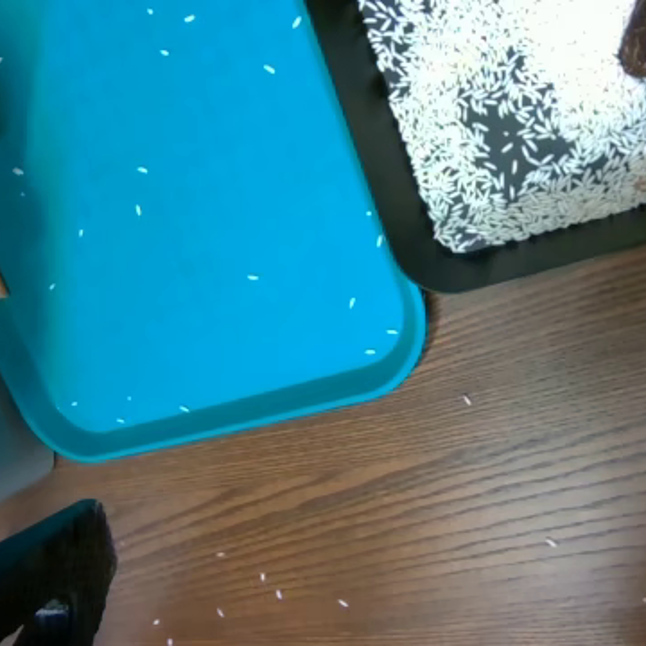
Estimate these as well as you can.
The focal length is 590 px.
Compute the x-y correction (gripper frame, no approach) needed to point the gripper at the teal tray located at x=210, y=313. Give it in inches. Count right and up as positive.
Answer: [-4.1, -2.6]
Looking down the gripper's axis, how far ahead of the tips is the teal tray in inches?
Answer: 9.4
